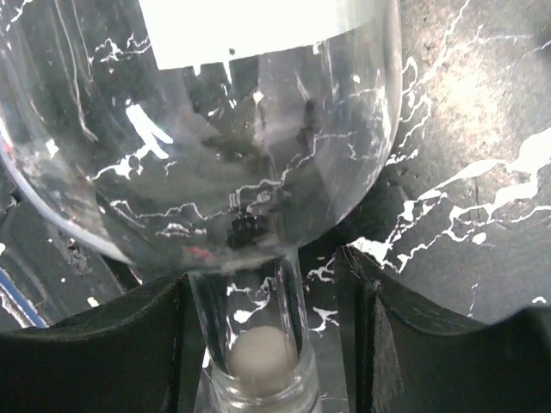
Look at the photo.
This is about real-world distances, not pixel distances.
Distance from pixel (105,90) to pixel (11,207)? 134 mm
What depth would a depth sensor at the camera report for pixel (11,207)? 189 mm
Pixel (188,274) — depth? 111 mm
Distance of pixel (464,123) relative to pixel (188,274)? 103 mm
What distance separates pixel (464,123) from the camera? 124 mm
What depth would a depth sensor at the camera report for pixel (138,307)? 84 mm
